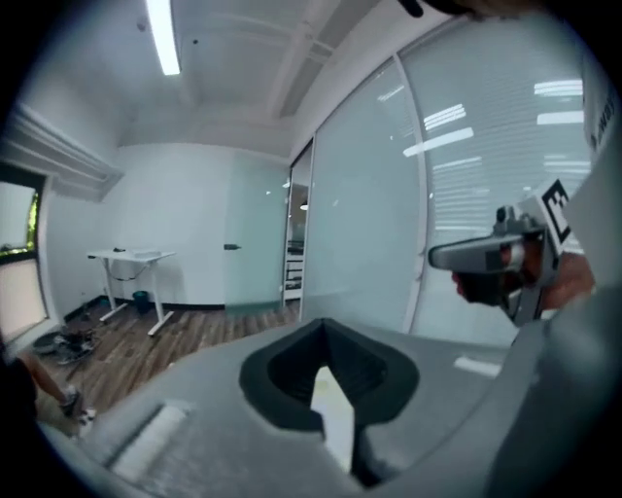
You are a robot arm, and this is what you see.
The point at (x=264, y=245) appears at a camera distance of 2018 mm.
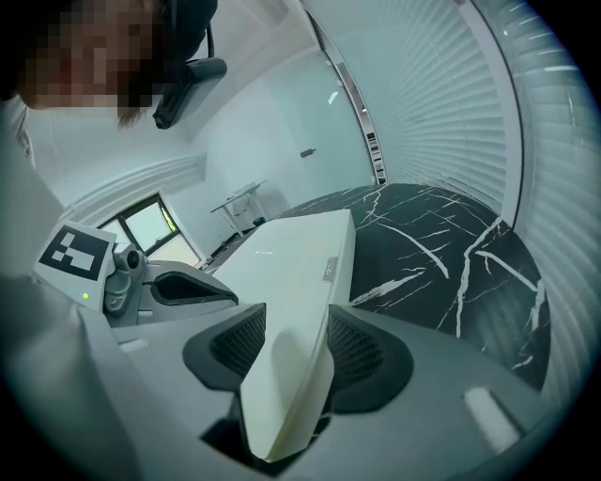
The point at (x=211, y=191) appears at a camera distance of 2776 mm.
